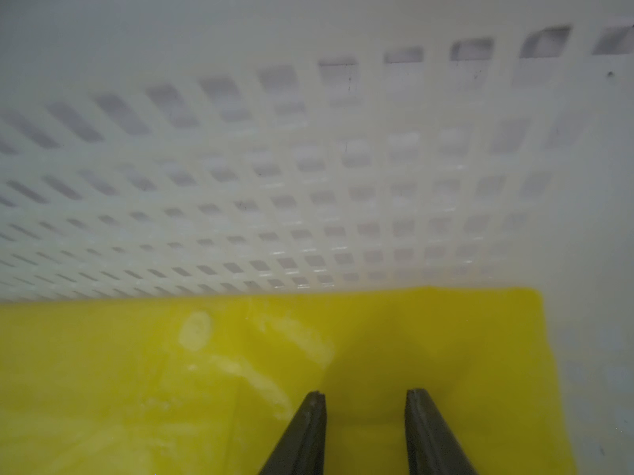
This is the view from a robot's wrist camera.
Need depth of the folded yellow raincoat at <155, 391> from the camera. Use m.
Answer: Approximately 0.113 metres.
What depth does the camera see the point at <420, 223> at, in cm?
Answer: Approximately 8.2 centimetres.
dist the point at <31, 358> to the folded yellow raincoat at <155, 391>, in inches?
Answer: Approximately 2.5 inches.
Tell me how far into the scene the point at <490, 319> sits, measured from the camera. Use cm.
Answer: Approximately 10.3 centimetres.
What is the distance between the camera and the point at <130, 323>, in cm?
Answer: Approximately 12.6 centimetres.
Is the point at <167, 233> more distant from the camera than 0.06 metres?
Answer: Yes.
